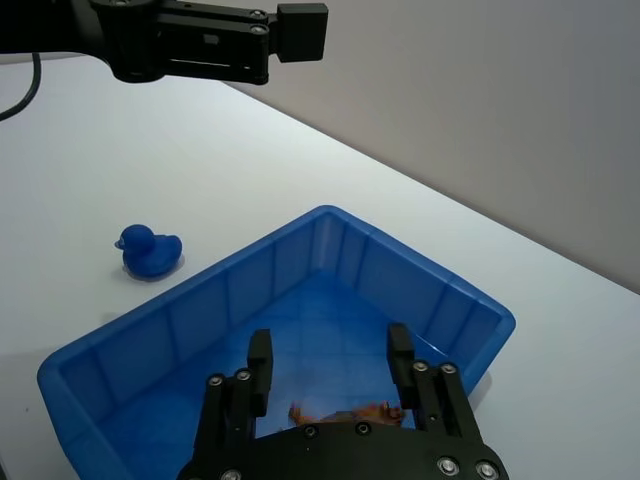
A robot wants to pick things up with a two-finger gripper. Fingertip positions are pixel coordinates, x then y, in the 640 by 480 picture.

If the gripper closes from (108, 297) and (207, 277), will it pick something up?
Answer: No

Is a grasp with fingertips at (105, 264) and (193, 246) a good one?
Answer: Yes

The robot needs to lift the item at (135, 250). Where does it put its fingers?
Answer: [[103, 265], [195, 245]]

